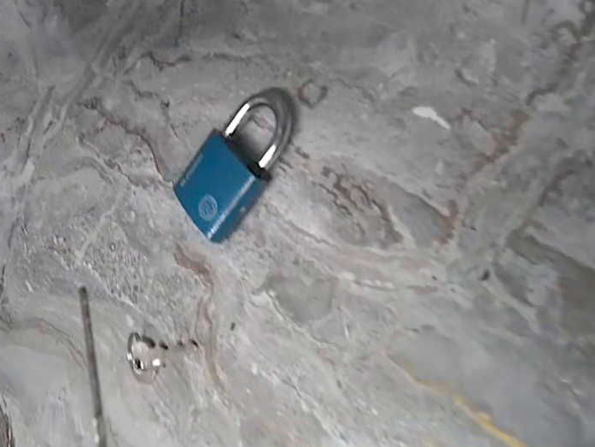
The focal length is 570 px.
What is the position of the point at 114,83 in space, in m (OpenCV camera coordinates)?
(-0.110, -0.080, 0.333)

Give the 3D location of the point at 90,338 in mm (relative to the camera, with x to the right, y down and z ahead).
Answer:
(-114, 61, 305)

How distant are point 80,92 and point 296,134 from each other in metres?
0.179

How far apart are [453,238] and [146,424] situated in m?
0.159

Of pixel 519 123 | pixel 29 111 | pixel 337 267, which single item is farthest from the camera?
pixel 29 111

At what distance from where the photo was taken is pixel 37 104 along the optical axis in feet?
1.259

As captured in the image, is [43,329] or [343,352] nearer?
[343,352]

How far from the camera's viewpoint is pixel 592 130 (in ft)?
0.641

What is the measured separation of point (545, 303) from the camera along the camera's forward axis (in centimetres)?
19.4

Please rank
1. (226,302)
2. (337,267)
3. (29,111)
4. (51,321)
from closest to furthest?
(337,267) < (226,302) < (51,321) < (29,111)

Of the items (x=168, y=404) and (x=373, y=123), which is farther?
(x=168, y=404)

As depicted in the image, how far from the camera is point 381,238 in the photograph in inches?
8.82

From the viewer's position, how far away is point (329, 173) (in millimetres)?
240

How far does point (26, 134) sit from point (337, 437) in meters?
0.298

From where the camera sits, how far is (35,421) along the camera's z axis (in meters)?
0.321

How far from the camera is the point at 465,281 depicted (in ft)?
0.677

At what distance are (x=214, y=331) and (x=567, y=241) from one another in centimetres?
13.3

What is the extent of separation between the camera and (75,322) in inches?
12.41

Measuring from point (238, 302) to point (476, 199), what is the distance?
0.326 ft

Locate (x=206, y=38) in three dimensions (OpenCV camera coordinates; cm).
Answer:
(-4.7, -9.0, 29.3)

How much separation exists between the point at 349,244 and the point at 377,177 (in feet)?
0.082

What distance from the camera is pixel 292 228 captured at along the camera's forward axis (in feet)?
0.802

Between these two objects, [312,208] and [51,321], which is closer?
[312,208]
